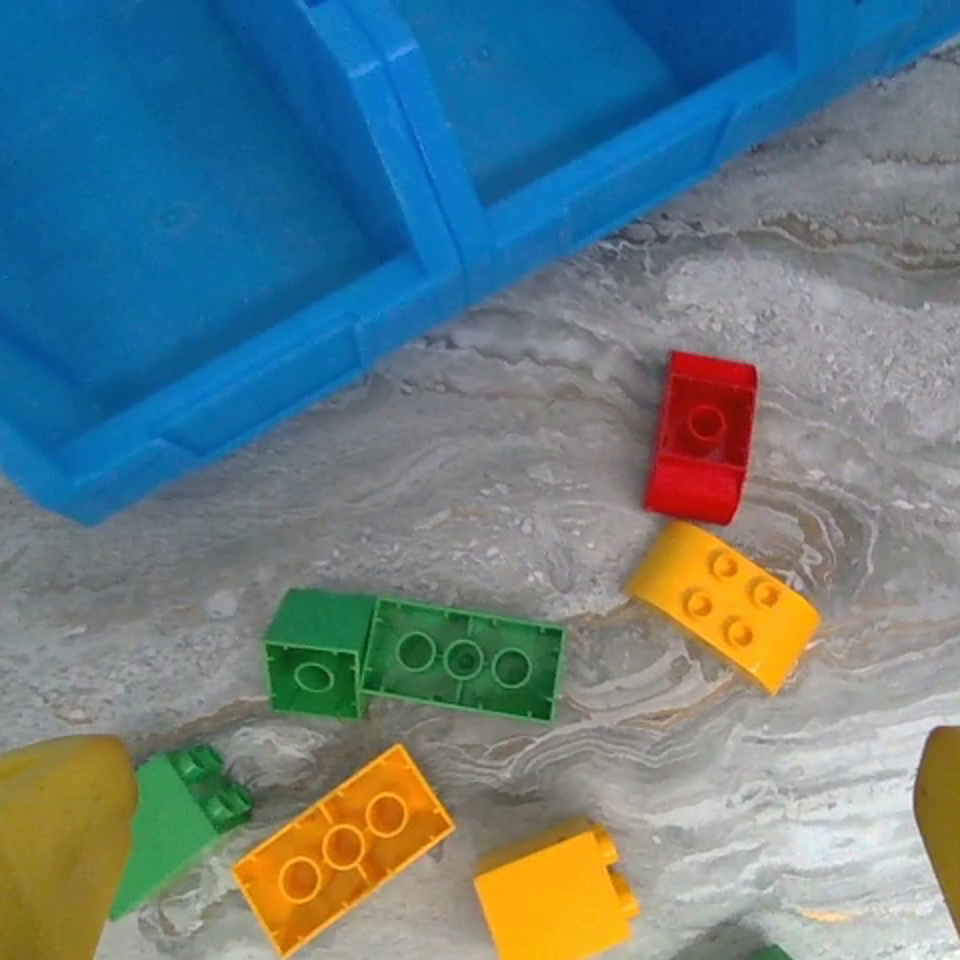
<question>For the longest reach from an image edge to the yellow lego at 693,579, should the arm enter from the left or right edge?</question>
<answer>left</answer>
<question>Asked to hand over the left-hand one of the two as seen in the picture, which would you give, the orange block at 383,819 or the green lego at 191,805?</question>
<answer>the green lego</answer>
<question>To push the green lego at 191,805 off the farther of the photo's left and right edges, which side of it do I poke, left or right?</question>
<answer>left</answer>
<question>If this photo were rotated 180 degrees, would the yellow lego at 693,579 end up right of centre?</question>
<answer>no</answer>
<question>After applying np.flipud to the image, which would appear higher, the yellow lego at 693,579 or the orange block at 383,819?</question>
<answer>the orange block</answer>
